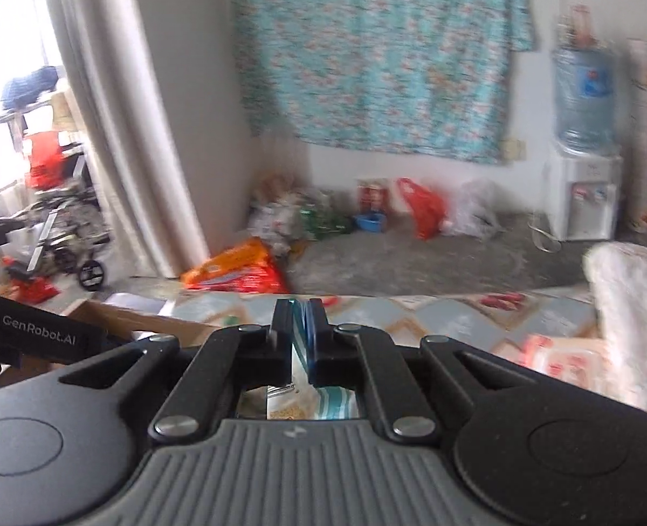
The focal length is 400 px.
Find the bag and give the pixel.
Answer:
(322, 402)

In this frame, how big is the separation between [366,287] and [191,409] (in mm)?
1603

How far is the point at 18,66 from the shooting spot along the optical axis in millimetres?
2155

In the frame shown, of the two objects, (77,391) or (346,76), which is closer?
(77,391)

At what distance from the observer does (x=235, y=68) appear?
194.3 cm

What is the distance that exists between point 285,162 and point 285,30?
72.6 cm

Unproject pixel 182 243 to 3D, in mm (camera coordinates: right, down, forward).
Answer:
(-709, -93, 1941)

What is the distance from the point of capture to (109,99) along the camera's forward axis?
1.513m

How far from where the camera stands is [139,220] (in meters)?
1.864

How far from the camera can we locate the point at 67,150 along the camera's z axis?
6.763ft

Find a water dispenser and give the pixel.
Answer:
(582, 186)

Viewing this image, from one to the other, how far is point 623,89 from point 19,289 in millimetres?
3356

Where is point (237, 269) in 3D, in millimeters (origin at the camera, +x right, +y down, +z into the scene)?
(-396, 32, 1831)

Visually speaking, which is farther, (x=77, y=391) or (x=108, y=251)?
(x=108, y=251)

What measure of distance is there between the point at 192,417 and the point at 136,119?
1.894 meters

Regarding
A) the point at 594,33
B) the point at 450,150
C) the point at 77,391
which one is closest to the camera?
the point at 77,391

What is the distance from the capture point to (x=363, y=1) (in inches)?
61.26

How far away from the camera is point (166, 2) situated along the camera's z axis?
1.444m

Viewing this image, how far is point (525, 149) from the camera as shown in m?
1.659
